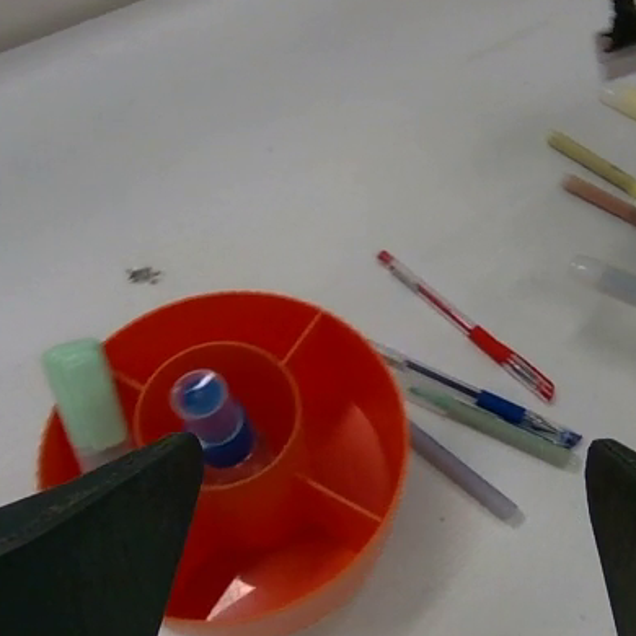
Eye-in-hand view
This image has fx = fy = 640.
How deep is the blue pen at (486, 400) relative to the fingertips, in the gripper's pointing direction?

147 millimetres

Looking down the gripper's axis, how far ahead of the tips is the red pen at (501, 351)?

182 millimetres

